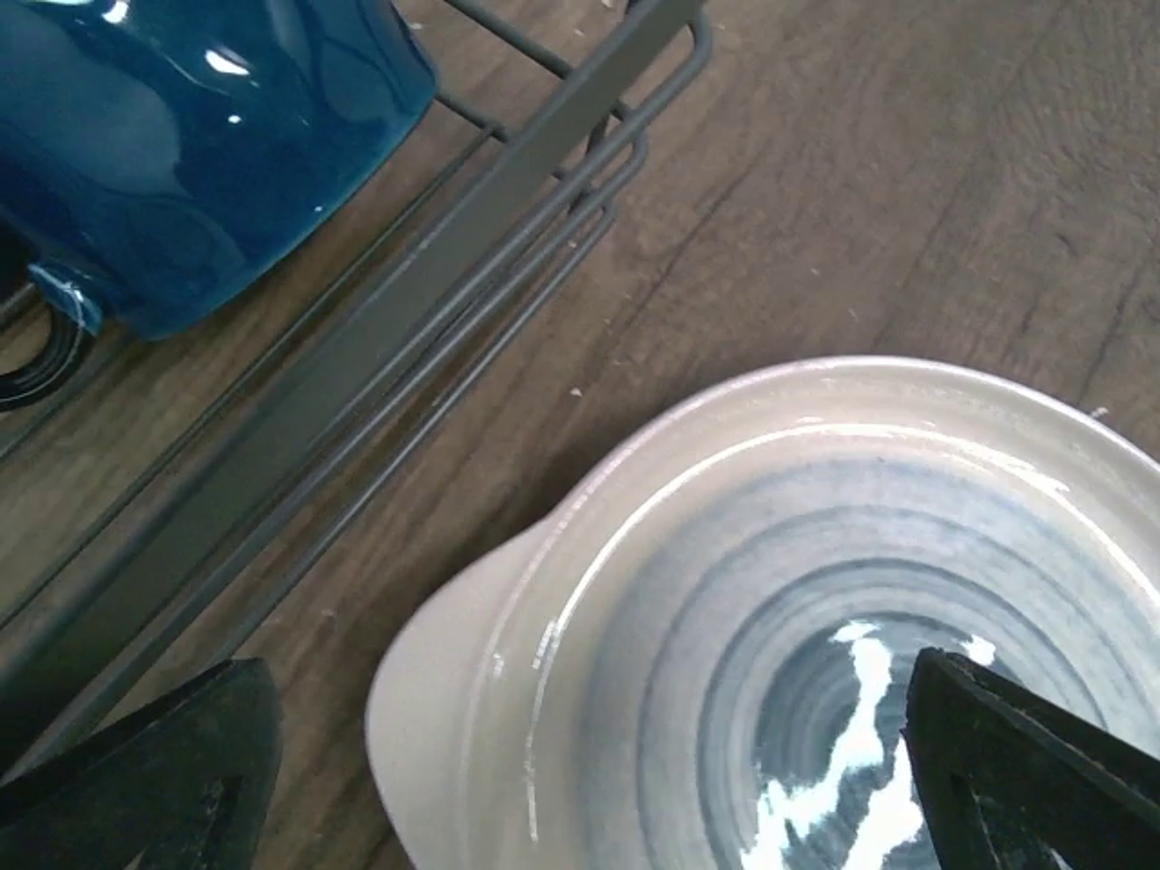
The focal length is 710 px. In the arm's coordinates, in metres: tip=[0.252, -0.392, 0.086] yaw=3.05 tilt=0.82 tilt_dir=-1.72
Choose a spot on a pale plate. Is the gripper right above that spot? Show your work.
Pale plate: pixel (666, 680)
Spot straight below the gripper: (575, 709)
Offset right in the image: about 0.020 m
Offset up in the image: about 0.006 m
Image right, in the arm's axes = (cos(yaw), sin(yaw)) = (cos(3.05), sin(3.05)) = (-0.996, 0.091)
Image up, in the arm's axes = (-sin(yaw), cos(yaw)) = (-0.091, -0.996)
Move = offset right * image right + offset up * image up = 0.020 * (-0.996, 0.091) + 0.006 * (-0.091, -0.996) = (-0.020, -0.004) m
Goal = tip + move = (0.252, -0.392) + (-0.020, -0.004) = (0.232, -0.396) m
Length of the move = sqrt((-0.020)^2 + (-0.004)^2) = 0.02040 m
Lined up (within 0.02 m)? 0.02040 >= 0.02, so no
